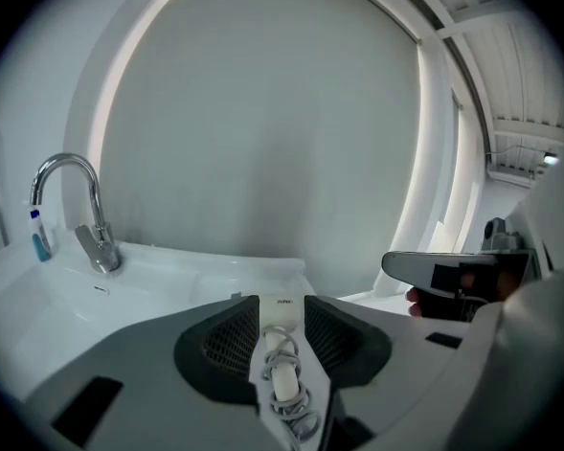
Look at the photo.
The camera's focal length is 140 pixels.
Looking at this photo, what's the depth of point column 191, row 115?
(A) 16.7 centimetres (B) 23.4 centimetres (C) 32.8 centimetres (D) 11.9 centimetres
C
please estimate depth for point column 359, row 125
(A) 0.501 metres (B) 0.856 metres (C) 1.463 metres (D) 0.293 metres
A
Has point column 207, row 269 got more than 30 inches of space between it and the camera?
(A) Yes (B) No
B
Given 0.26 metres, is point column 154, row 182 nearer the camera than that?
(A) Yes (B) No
B
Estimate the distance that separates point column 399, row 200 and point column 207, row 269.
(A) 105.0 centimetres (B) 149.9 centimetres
A
